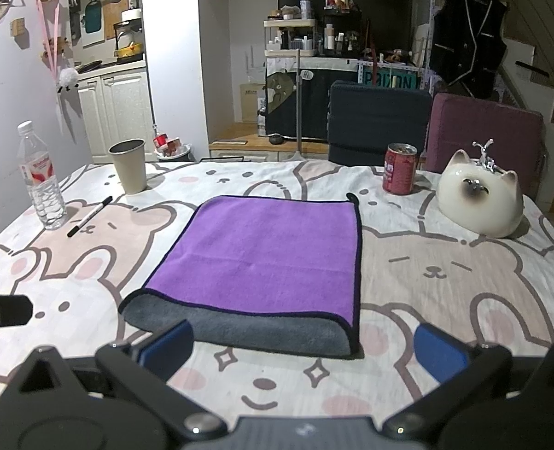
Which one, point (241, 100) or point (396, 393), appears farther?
point (241, 100)

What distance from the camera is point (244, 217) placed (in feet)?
1.942

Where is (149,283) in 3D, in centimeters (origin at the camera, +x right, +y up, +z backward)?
(-18.2, -8.0, -45.8)

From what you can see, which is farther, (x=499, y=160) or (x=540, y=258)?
(x=499, y=160)

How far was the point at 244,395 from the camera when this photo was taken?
31.6 cm

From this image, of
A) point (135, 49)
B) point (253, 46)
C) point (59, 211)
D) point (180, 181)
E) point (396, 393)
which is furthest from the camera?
point (253, 46)

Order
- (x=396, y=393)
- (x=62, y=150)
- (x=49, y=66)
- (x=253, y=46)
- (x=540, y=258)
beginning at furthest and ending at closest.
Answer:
1. (x=253, y=46)
2. (x=62, y=150)
3. (x=49, y=66)
4. (x=540, y=258)
5. (x=396, y=393)

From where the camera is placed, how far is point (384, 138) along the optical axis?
4.090ft

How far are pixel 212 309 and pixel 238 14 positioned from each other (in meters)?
2.582

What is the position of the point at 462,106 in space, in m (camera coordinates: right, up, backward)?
(1.002, 0.673, -1.604)

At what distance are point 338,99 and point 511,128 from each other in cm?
123.1

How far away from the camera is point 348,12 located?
1.794m

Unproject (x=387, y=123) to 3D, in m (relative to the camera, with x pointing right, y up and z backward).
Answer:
(0.413, 0.391, -1.209)

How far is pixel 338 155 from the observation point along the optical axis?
1.344 m

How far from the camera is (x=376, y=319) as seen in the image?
0.393m

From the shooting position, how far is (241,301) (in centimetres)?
42.6

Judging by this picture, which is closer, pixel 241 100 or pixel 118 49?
pixel 118 49

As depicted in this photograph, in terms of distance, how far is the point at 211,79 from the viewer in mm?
2268

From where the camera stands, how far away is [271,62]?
2.084m

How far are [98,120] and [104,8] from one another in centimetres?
109.9

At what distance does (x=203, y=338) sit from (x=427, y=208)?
462 millimetres

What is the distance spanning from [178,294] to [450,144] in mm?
1765

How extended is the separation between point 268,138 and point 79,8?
7.738ft
